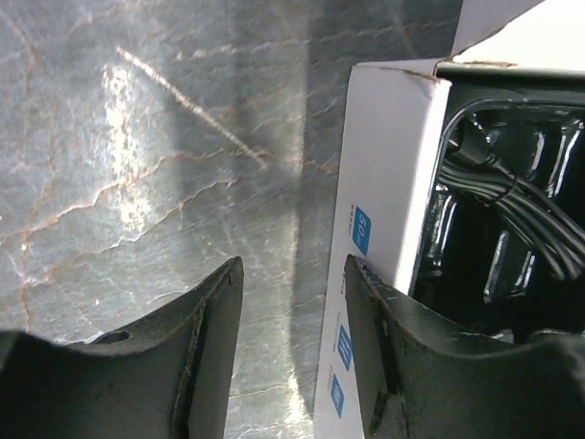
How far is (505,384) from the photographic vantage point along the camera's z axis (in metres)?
0.042

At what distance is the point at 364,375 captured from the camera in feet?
0.365

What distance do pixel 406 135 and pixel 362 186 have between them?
0.035 m

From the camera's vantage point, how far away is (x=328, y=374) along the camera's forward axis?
19.5 centimetres

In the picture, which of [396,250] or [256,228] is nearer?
[396,250]

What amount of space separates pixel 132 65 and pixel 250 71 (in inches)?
1.66

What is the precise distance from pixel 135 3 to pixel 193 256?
3.94 inches

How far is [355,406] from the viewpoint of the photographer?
15.8 centimetres

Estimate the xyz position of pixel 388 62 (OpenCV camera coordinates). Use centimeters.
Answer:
(3.5, -5.7, 13.5)

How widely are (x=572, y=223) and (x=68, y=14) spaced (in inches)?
8.13

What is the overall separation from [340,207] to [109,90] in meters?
0.101

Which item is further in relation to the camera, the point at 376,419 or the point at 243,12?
the point at 243,12

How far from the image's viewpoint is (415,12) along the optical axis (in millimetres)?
148

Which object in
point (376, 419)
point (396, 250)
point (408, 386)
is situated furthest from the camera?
point (396, 250)

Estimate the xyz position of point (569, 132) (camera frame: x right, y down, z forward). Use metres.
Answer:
(0.112, -0.035, 0.148)

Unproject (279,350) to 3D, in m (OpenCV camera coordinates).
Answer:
(-0.007, 0.071, 0.203)

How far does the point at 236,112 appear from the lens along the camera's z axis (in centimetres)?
14.9

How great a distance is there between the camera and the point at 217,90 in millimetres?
144

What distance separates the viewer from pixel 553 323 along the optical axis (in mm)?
171

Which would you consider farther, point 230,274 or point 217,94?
point 217,94

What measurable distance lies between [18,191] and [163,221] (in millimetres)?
54

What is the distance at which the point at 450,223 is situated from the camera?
16.8 cm

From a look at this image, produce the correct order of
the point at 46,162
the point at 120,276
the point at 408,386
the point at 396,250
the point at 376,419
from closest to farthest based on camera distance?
the point at 408,386 → the point at 376,419 → the point at 396,250 → the point at 46,162 → the point at 120,276
